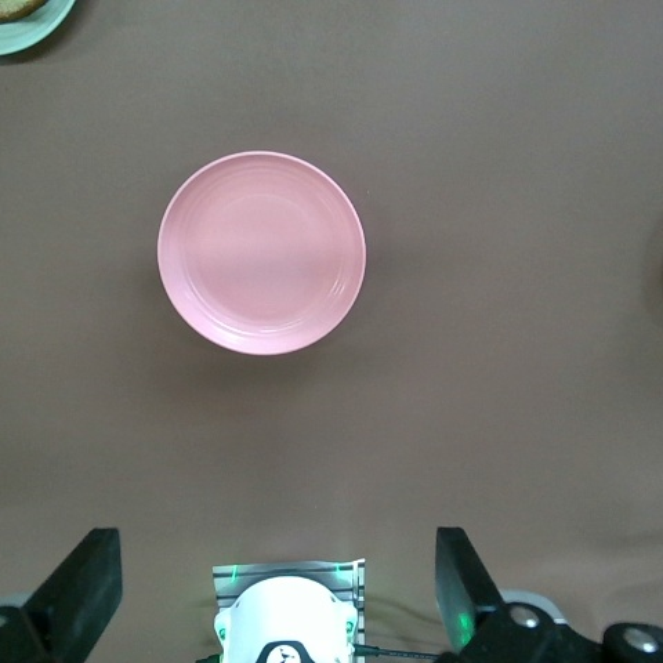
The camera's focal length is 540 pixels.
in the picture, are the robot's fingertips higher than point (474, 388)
no

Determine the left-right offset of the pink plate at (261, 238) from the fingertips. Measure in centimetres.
left: 4.1 cm

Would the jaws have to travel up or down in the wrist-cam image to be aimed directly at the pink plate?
up

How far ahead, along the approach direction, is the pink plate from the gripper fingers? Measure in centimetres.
37.5 cm

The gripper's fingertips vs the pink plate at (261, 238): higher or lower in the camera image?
lower

